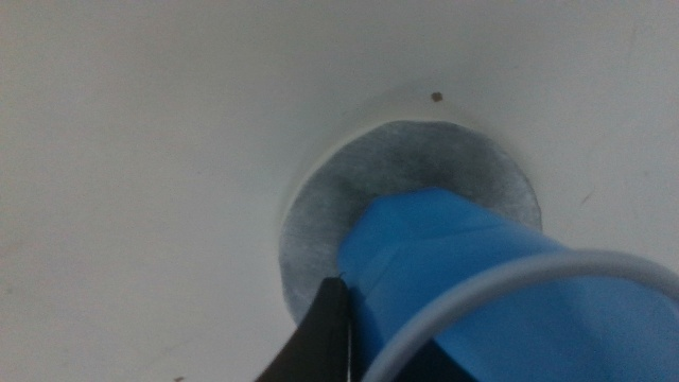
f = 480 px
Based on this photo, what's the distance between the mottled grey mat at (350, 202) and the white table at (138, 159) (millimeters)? 66mm.
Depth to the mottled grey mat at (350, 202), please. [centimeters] 15.7cm.
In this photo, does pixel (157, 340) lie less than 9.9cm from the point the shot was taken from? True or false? False.
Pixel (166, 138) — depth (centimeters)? 14.3cm.
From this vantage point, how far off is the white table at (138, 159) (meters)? 0.142m.
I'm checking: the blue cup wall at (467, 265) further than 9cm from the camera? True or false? True.
